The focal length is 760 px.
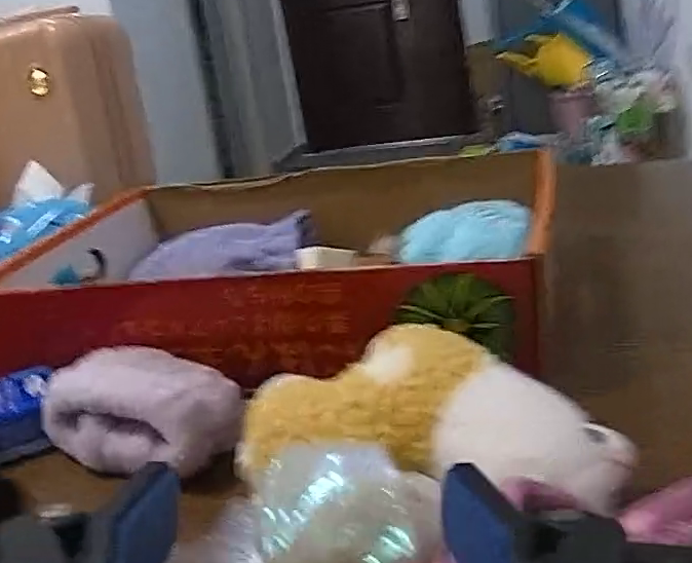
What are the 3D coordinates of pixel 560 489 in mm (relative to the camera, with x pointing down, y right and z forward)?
(62, 65, 219)

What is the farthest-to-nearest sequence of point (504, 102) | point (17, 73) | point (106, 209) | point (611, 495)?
point (504, 102)
point (17, 73)
point (106, 209)
point (611, 495)

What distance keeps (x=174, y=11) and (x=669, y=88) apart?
231.2 centimetres

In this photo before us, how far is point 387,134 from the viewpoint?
15.965 feet

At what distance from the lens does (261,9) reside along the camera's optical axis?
4.470 meters

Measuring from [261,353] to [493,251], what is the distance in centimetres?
16.8

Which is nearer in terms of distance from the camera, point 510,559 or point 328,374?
point 510,559

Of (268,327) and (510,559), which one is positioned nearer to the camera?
(510,559)

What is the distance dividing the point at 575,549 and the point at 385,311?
25.0 cm

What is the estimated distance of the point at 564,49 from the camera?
2551 millimetres

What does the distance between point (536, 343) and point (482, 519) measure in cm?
22.7

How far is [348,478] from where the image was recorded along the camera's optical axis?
0.212 m

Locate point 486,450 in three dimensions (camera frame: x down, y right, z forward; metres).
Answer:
(0.053, 0.044, 0.235)

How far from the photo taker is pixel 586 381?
13.58 inches

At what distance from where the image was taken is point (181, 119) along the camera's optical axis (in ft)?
10.990

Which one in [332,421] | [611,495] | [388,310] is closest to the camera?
[611,495]

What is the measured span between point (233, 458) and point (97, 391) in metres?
0.068

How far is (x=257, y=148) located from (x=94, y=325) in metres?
3.972

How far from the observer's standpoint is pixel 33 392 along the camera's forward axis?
36.4 centimetres

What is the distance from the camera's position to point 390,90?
187.44 inches

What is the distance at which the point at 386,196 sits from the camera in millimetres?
542

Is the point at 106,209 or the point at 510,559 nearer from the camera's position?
the point at 510,559

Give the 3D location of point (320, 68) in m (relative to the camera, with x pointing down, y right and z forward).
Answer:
(-1.366, -0.155, 4.782)
